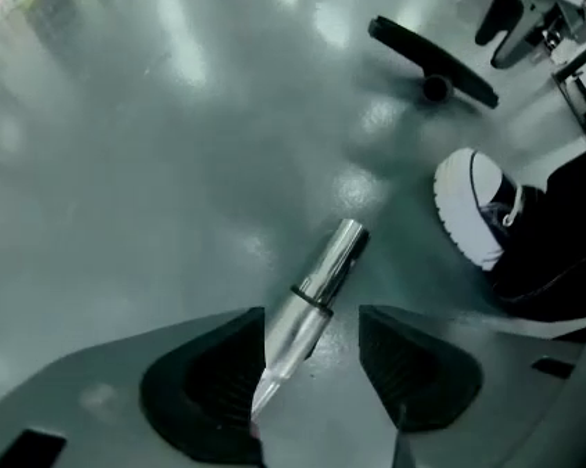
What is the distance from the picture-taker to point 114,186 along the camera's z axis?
0.592 ft

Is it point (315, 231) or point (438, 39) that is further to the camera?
point (438, 39)

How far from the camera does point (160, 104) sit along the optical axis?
200 millimetres

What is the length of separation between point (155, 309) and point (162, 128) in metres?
0.185

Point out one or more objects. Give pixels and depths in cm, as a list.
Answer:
- wand [312,295]: 16.9 cm

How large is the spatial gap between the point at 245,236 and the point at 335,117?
0.171m

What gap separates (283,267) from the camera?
0.187 meters

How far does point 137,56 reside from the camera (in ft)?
0.684

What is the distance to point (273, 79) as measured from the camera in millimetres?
222

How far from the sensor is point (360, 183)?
0.210 meters

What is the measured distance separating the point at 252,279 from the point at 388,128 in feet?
0.773

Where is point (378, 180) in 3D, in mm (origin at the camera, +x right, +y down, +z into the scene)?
(94, -57, 213)

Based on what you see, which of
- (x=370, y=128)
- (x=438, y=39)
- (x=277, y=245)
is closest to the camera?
(x=277, y=245)

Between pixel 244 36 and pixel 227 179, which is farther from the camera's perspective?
pixel 244 36

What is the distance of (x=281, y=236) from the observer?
7.57 inches

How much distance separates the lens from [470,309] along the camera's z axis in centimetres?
19.8

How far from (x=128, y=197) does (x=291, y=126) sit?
0.186m

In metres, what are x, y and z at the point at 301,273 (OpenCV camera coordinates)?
(0.007, 0.036, 0.188)
